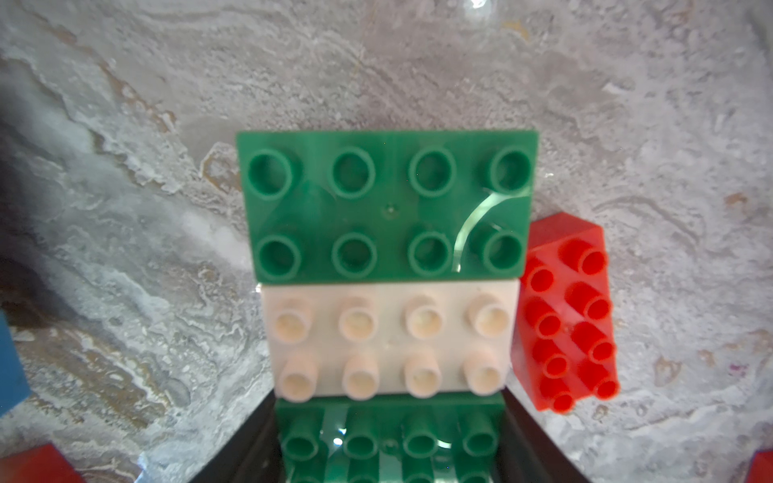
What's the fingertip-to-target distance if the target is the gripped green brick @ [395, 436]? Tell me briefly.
The gripped green brick @ [395, 436] sits 2.0 centimetres from the gripper's fingertips.
